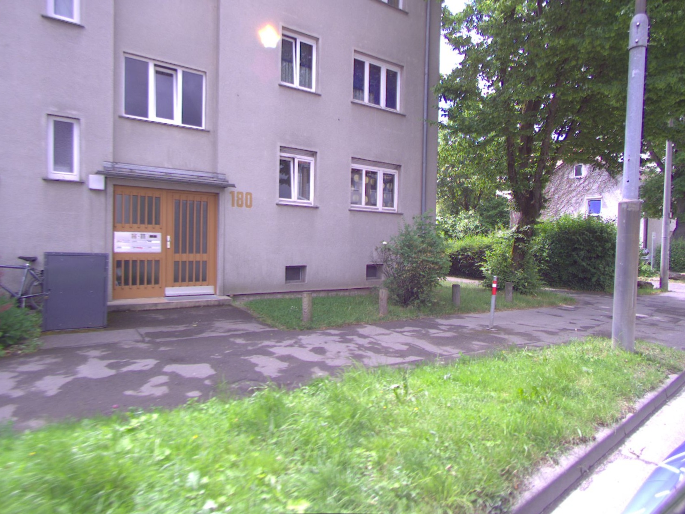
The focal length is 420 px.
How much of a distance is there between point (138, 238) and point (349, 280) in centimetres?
492

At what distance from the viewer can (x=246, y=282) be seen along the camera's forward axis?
29.9ft

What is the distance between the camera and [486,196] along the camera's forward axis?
4275 cm

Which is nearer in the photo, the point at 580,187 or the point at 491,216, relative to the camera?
the point at 580,187

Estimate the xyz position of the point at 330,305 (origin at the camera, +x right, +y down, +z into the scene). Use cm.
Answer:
(-23, 89, 809)

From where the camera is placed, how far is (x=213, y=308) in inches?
306

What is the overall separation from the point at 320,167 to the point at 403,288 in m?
3.38

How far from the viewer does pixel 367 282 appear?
11010 mm

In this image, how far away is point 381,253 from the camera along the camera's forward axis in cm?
917

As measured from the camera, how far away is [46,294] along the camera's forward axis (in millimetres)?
5667

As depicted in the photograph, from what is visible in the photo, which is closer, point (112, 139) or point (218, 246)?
point (112, 139)

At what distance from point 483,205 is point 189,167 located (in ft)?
125

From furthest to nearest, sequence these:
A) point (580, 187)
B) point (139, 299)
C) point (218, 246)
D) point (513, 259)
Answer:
point (580, 187) > point (513, 259) > point (218, 246) > point (139, 299)

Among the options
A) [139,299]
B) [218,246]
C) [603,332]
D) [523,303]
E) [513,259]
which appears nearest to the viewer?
[603,332]

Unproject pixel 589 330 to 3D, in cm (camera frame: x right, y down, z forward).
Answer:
(419, 120, 736)

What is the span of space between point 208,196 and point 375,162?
459 centimetres

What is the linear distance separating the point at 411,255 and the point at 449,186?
122 ft

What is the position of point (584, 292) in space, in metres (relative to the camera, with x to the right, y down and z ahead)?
(7.46, 1.05, 13.37)

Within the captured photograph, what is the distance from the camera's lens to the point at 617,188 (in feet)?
102

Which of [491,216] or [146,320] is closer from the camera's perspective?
[146,320]

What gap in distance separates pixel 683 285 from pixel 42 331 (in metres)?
22.4

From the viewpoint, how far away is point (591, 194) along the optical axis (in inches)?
1278

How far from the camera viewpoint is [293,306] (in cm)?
773
